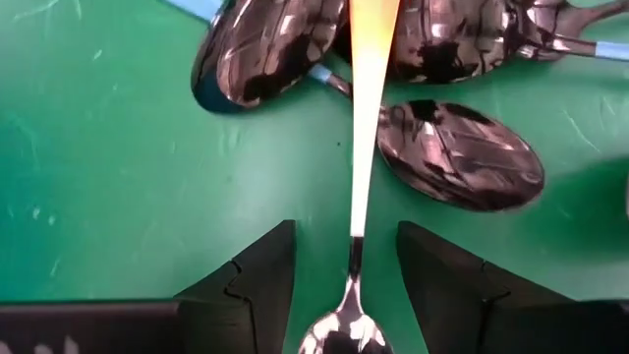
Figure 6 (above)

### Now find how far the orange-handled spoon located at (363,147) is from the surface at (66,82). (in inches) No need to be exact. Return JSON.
{"estimate_in": 4}

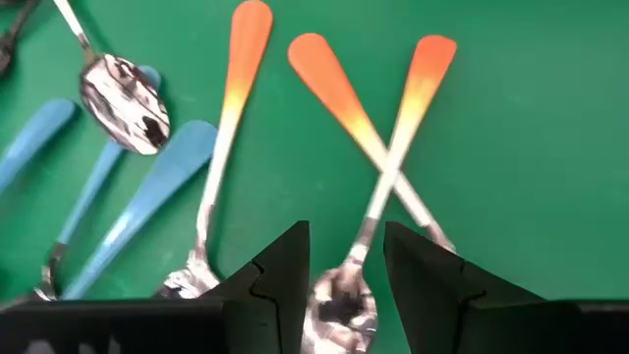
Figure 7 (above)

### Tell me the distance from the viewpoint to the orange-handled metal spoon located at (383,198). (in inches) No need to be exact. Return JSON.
{"estimate_in": 5}

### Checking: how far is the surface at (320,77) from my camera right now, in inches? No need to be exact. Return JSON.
{"estimate_in": 6}

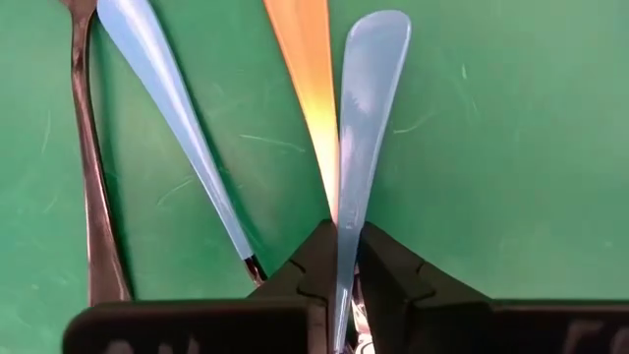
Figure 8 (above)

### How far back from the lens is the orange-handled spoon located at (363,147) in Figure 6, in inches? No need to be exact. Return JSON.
{"estimate_in": 4}

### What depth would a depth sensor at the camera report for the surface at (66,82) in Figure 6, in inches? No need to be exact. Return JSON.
{"estimate_in": 5}

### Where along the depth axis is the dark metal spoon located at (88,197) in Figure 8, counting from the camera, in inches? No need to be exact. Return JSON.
{"estimate_in": 4}

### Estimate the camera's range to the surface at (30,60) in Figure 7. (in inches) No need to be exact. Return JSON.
{"estimate_in": 7}

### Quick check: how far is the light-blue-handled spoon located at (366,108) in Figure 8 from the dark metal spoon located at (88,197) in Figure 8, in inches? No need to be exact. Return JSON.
{"estimate_in": 4}

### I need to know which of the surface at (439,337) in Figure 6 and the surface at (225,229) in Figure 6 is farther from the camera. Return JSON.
{"estimate": "surface at (225,229) in Figure 6"}

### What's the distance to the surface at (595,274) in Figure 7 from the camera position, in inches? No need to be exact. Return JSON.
{"estimate_in": 5}

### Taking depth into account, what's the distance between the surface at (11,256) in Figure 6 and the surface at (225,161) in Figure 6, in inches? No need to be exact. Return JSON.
{"estimate_in": 3}

